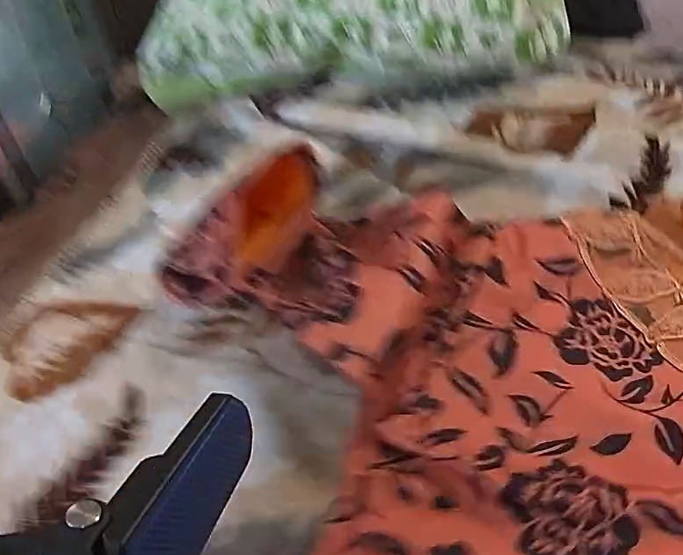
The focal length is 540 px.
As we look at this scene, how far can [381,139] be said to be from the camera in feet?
1.695

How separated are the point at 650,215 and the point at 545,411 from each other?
0.195m

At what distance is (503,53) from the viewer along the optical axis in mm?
488

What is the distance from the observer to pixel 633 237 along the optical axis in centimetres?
35.3

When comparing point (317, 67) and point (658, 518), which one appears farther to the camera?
point (317, 67)

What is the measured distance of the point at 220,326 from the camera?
40.6 centimetres

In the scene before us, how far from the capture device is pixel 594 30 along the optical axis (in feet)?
1.706

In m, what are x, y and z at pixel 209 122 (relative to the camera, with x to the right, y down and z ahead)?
(-0.169, -0.185, 0.631)

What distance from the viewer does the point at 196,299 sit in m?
0.420

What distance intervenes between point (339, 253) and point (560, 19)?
1.202 feet

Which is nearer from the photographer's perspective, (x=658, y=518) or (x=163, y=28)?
(x=658, y=518)

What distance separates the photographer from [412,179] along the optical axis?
47.9 cm

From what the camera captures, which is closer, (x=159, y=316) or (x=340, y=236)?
(x=340, y=236)

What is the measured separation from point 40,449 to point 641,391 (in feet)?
1.427

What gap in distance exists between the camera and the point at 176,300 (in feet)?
1.435

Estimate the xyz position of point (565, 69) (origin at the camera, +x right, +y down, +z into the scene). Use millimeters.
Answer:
(250, -242, 546)

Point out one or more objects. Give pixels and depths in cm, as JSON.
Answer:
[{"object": "garment", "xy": [566, 501], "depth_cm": 25.1}]

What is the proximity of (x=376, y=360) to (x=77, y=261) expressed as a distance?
36.8 cm
